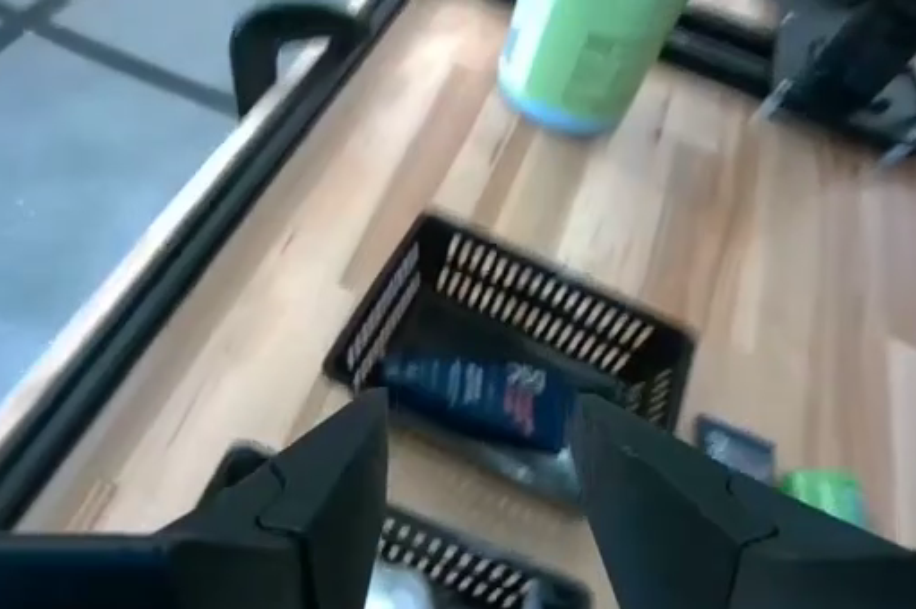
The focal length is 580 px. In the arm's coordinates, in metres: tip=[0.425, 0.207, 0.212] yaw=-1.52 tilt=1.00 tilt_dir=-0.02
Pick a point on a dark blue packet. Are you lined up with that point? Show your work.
Dark blue packet: pixel (502, 402)
Spot straight below the gripper: (412, 600)
Offset right in the picture ≈ 0.046 m
Offset up in the picture ≈ 0.099 m
Picture right, in the arm's axes = (cos(yaw), sin(yaw)) = (cos(-1.52), sin(-1.52)) = (0.051, -0.999)
Picture up, in the arm's axes = (-sin(yaw), cos(yaw)) = (0.999, 0.051)
Move = offset right · picture right + offset up · picture up = 0.046 · (0.051, -0.999) + 0.099 · (0.999, 0.051) = (0.101, -0.041) m
New position = tip + move = (0.425, 0.207) + (0.101, -0.041) = (0.526, 0.166) m
Length of the move = √(0.101² + (-0.041)²) = 0.109 m
Lined up (within 0.02 m)? 0.109 ≥ 0.02, so no
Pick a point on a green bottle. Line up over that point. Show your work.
Green bottle: pixel (587, 43)
Spot straight below the gripper: (412, 600)
Offset right in the picture ≈ 0.100 m
Offset up in the picture ≈ 0.319 m
Picture right, in the arm's axes = (cos(yaw), sin(yaw)) = (cos(-1.52), sin(-1.52)) = (0.051, -0.999)
Picture up, in the arm's axes = (-sin(yaw), cos(yaw)) = (0.999, 0.051)
Move = offset right · picture right + offset up · picture up = 0.100 · (0.051, -0.999) + 0.319 · (0.999, 0.051) = (0.324, -0.084) m
New position = tip + move = (0.425, 0.207) + (0.324, -0.084) = (0.749, 0.123) m
Length of the move = √(0.324² + (-0.084)²) = 0.335 m
Already lined up (within 0.02 m)? 0.335 ≥ 0.02, so no
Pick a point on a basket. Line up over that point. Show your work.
Basket: pixel (466, 298)
Spot straight below the gripper: (412, 600)
Offset right in the picture ≈ 0.029 m
Offset up in the picture ≈ 0.166 m
Picture right, in the arm's axes = (cos(yaw), sin(yaw)) = (cos(-1.52), sin(-1.52)) = (0.051, -0.999)
Picture up, in the arm's axes = (-sin(yaw), cos(yaw)) = (0.999, 0.051)
Move = offset right · picture right + offset up · picture up = 0.029 · (0.051, -0.999) + 0.166 · (0.999, 0.051) = (0.167, -0.021) m
New position = tip + move = (0.425, 0.207) + (0.167, -0.021) = (0.592, 0.186) m
Length of the move = √(0.167² + (-0.021)²) = 0.168 m
Already lined up (within 0.02 m)? 0.168 ≥ 0.02, so no
